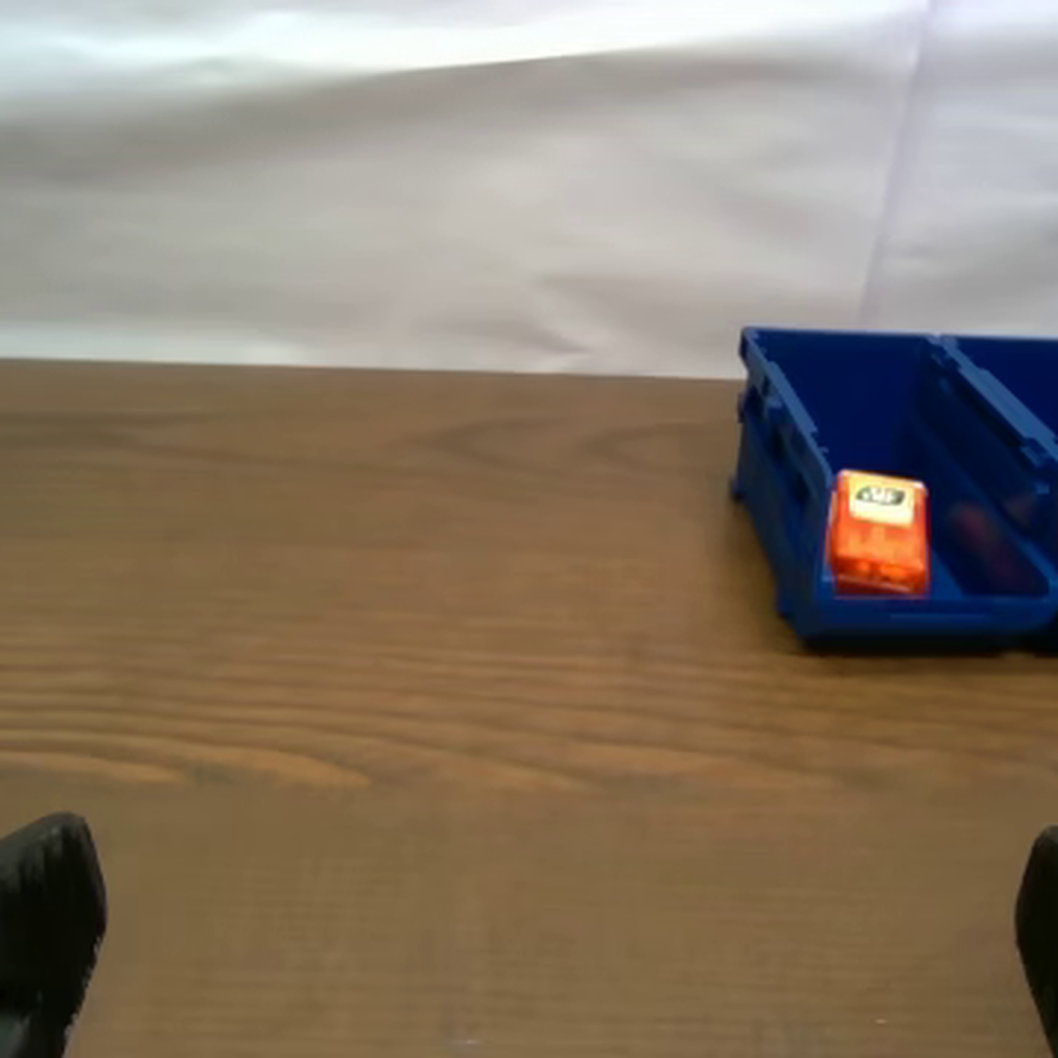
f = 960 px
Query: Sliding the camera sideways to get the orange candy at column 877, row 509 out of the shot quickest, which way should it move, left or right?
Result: left
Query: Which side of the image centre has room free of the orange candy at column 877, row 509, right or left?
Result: left
